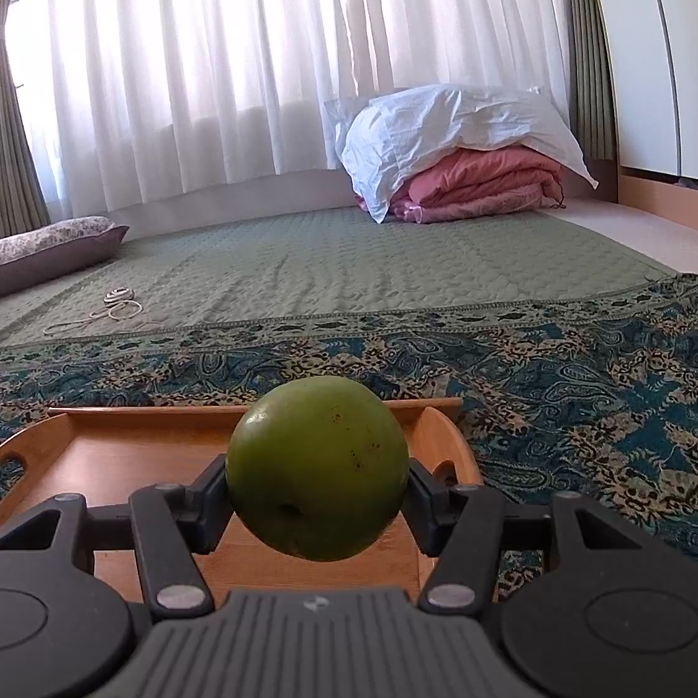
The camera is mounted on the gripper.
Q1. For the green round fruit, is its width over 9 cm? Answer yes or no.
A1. no

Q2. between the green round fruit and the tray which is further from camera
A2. tray

